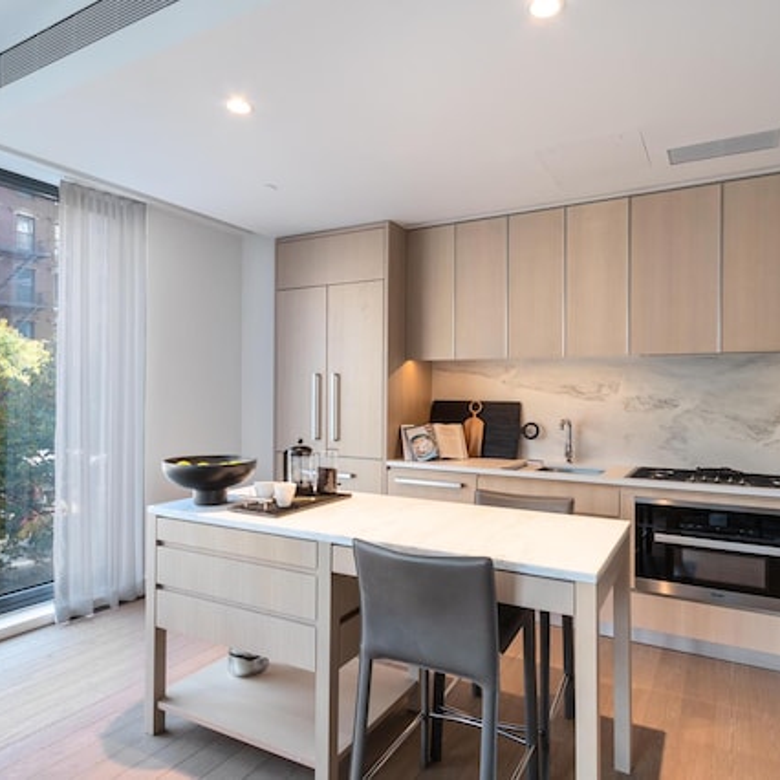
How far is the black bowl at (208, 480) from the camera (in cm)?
221.7
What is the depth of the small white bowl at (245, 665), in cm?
245.1
